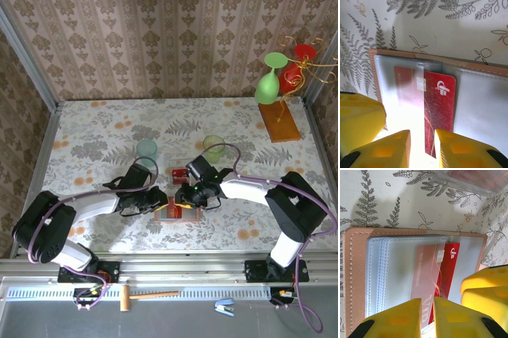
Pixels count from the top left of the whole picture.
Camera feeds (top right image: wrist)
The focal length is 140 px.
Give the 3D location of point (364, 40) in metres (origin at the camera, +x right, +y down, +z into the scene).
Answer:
(-0.065, -0.047, 0.146)

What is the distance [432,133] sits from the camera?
0.117 metres

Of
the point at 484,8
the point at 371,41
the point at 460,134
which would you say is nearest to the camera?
the point at 484,8

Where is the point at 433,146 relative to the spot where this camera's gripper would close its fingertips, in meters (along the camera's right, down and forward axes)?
(0.009, 0.021, 0.031)

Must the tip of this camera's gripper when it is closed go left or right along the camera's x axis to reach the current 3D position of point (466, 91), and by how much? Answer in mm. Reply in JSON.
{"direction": "right", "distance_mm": 28}

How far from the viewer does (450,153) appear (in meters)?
0.062

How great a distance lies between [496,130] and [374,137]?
0.085m

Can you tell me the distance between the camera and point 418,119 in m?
0.121

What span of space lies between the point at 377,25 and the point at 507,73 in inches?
4.44

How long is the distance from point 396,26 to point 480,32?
0.068 metres

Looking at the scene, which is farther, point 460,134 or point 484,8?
point 460,134

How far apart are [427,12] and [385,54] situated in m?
0.060

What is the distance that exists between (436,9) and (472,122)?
7.8cm

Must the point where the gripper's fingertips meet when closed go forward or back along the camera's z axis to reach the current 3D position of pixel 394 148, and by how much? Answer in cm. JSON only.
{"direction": "back", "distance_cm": 2.5}

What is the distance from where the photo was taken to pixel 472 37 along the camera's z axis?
8.2cm

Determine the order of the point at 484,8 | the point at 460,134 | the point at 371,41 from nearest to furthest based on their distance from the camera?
1. the point at 484,8
2. the point at 460,134
3. the point at 371,41

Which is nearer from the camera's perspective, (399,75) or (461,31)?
(461,31)

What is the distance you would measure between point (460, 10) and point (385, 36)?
7.2 cm

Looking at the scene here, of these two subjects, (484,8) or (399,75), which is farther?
(399,75)

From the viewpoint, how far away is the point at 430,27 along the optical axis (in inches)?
3.76

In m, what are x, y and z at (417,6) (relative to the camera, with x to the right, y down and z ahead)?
(-0.005, -0.054, 0.095)

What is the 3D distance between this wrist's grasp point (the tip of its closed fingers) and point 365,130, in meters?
0.041

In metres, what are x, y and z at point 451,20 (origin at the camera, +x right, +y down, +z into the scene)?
(0.017, -0.040, 0.085)

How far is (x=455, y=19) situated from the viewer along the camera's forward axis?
0.275ft

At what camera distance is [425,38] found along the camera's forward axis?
10.1 cm

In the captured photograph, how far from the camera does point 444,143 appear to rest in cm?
7.0

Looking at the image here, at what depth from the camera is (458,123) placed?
98 mm
